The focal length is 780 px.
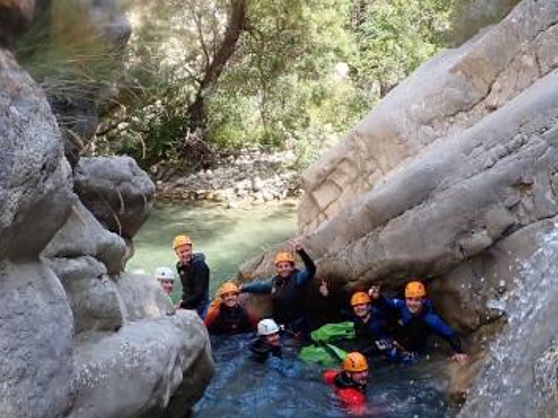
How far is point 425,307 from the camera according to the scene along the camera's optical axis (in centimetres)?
851

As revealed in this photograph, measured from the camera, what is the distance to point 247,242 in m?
16.1

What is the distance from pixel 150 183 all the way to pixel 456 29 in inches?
300

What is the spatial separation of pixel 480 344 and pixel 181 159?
15.6 meters

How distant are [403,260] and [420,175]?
1002 mm

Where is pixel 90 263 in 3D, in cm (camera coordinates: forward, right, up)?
(595, -141, -40)

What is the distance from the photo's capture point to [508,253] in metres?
8.15

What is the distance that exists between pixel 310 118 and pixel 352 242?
1279 centimetres

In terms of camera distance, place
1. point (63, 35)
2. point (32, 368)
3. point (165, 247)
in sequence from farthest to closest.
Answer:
point (165, 247), point (63, 35), point (32, 368)

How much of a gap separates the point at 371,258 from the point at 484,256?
137cm

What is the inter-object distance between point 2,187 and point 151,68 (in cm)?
1145

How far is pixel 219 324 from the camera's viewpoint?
1032 cm

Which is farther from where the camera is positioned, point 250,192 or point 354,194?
point 250,192

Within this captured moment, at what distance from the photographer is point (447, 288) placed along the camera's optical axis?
8.72m

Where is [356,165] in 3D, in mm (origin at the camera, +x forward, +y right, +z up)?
(11816, 1169, 656)

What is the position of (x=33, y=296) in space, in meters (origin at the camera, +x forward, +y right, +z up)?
(4.53, -1.39, -0.49)

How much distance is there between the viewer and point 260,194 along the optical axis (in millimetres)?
20720

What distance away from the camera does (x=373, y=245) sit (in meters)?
9.14

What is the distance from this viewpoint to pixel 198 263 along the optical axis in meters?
10.5

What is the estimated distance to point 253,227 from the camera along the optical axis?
1759cm

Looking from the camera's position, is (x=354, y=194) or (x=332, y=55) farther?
(x=332, y=55)

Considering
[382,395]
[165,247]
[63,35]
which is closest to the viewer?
[63,35]

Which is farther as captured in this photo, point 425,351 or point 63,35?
point 425,351
